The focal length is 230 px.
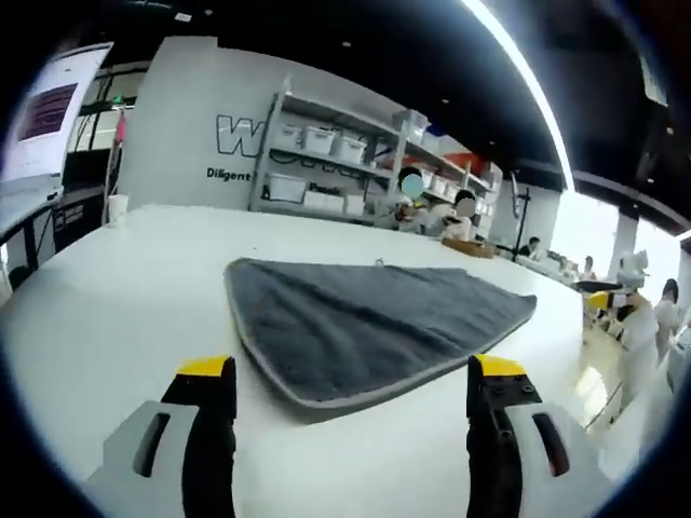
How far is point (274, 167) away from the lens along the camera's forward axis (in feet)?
8.101

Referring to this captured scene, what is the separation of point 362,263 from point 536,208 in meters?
6.318

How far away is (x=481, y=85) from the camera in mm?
1955

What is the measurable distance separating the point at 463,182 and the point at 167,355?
13.154 feet

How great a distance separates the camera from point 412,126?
2535mm

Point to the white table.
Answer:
(108,324)

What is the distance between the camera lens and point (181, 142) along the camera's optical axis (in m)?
1.751

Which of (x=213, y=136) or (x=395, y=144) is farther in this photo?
(x=395, y=144)

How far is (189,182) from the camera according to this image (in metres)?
1.987

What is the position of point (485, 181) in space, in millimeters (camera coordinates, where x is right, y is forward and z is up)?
(2633, 3716, 1500)

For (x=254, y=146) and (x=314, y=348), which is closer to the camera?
(x=314, y=348)

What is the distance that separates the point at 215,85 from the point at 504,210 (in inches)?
259.92

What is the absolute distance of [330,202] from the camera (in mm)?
2571

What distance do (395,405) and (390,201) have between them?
5.897 ft

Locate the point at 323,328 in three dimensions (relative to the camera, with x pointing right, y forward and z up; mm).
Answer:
(-30, 247, -78)

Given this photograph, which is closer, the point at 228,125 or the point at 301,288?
the point at 301,288

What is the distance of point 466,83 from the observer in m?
2.024

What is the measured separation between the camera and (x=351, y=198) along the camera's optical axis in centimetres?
269.8
